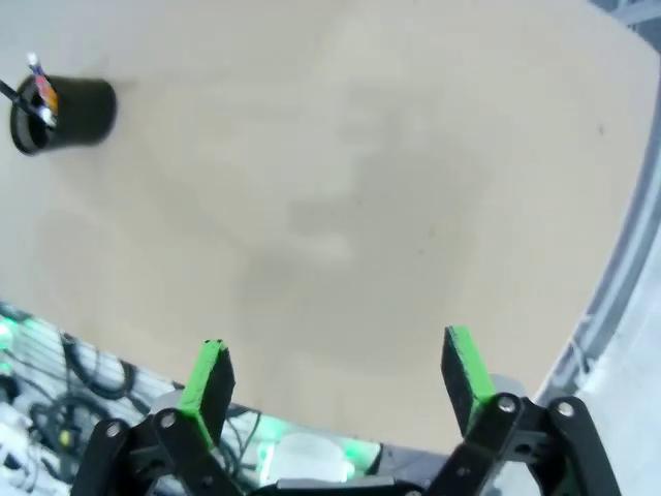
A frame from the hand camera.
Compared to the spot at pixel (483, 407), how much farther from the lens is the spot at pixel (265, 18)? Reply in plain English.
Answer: The spot at pixel (265, 18) sits 220 mm further back.
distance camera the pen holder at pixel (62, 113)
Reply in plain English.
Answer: Close to 259 mm.
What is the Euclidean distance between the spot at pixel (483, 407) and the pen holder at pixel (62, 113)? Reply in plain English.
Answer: It comes to 371 mm.
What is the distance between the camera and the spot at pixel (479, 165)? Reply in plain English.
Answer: It's roughly 332 mm from the lens.
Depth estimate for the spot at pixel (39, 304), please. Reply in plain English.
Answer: I'd say 436 mm.
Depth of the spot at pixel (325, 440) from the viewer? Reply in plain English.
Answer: Its depth is about 623 mm.
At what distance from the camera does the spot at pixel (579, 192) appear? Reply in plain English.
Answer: 328 mm.
